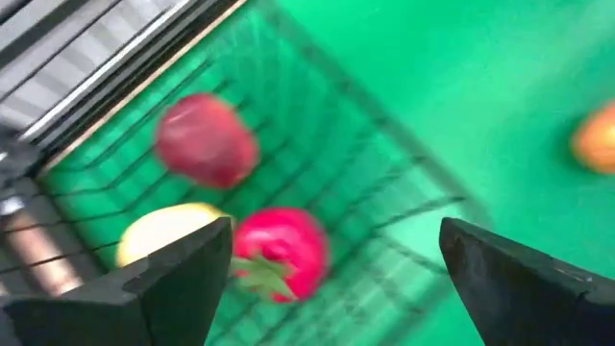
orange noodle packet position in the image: not in frame
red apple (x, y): <206, 140>
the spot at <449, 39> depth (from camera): 29 cm
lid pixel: can't see any lid
